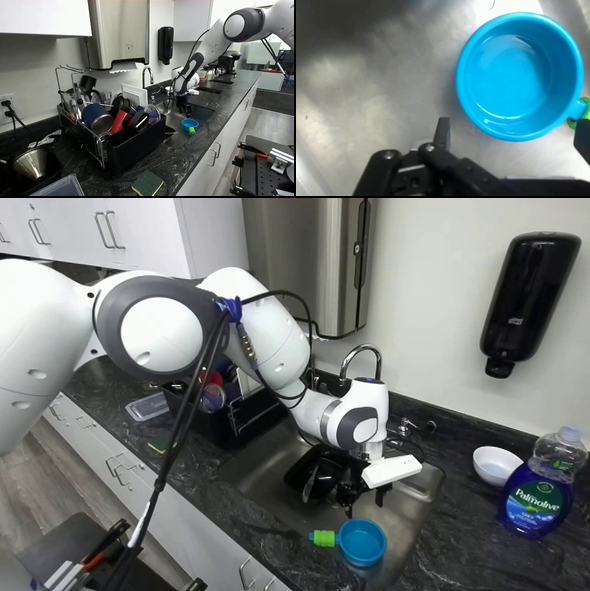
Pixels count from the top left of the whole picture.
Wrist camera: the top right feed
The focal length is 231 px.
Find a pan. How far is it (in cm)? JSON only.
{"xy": [513, 75], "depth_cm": 24.4}
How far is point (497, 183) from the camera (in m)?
0.083
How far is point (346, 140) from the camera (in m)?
0.238
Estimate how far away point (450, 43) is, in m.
0.235
